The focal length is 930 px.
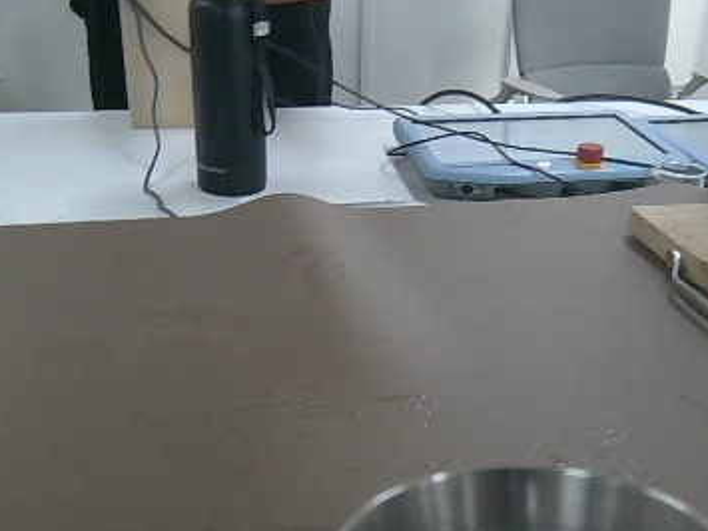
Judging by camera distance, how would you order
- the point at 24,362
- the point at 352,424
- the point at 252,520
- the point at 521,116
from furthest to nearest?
1. the point at 521,116
2. the point at 24,362
3. the point at 352,424
4. the point at 252,520

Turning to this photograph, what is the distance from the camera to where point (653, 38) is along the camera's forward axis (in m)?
2.240

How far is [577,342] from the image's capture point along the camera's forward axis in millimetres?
452

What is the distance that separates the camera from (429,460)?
0.360 m

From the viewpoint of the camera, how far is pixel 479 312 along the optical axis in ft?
1.579

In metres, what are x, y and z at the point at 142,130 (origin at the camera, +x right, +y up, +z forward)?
(-0.250, 0.159, 1.158)

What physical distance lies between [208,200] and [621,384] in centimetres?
60.4

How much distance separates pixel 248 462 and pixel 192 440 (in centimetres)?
2.7

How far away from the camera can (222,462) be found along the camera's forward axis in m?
0.359

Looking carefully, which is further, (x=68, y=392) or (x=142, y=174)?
(x=142, y=174)

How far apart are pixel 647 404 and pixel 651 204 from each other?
0.886ft

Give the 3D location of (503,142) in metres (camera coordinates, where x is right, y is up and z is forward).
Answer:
(0.161, 0.132, 1.004)

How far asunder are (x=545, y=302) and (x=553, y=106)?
32.44 inches

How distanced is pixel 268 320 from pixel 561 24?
1866 mm

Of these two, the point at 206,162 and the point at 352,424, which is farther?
the point at 206,162

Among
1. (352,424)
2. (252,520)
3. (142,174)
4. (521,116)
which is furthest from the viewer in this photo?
(521,116)

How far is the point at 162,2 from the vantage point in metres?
1.116

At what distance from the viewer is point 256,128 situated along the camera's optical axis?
0.943 metres

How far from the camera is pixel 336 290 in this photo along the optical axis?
0.504 m

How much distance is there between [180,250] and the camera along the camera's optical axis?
55.1 cm

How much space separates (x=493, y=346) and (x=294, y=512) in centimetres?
15.5

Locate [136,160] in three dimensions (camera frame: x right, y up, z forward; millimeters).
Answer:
(-234, 112, 1051)

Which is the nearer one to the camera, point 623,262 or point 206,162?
point 623,262
